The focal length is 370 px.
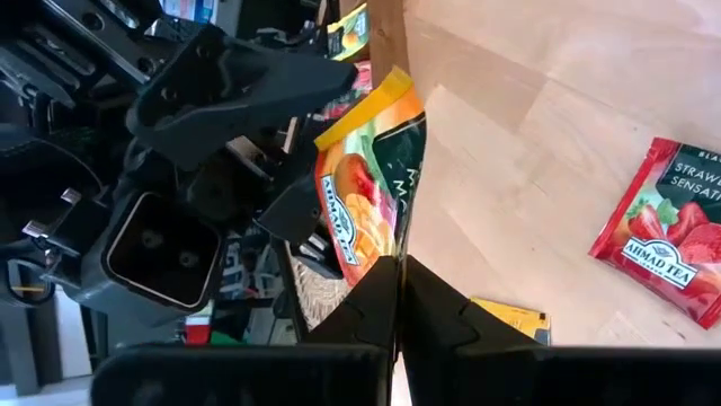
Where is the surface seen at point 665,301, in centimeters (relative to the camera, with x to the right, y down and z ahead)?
(15.7, 5.0, 18.8)

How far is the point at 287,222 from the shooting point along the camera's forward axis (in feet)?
0.57

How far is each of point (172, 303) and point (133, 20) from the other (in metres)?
0.12

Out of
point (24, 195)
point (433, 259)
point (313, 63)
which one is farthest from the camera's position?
point (433, 259)

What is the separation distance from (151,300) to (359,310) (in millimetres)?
118

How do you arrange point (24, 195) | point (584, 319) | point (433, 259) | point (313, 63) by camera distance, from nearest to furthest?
point (313, 63) < point (24, 195) < point (584, 319) < point (433, 259)

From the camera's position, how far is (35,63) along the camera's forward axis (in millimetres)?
129

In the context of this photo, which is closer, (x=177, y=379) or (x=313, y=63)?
(x=177, y=379)

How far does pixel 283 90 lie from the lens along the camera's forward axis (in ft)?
0.40

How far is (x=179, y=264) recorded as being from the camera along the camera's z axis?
163 mm

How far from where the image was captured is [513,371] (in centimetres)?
4.2

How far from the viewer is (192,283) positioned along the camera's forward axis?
163mm

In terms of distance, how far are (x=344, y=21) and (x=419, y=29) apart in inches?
4.30

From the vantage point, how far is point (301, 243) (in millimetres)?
182

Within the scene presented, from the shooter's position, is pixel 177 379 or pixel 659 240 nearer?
pixel 177 379

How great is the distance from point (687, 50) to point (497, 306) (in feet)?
0.65

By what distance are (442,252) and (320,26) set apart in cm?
52.1

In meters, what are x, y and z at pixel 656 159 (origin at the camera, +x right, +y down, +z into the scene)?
(0.159, -0.025, 0.196)

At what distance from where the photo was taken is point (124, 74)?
0.469 feet

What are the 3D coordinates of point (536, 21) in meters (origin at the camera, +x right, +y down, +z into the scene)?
(0.129, -0.138, 0.270)

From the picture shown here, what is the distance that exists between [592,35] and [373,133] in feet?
0.69

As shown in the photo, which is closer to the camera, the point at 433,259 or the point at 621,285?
the point at 621,285

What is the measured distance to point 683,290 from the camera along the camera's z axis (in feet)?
0.60
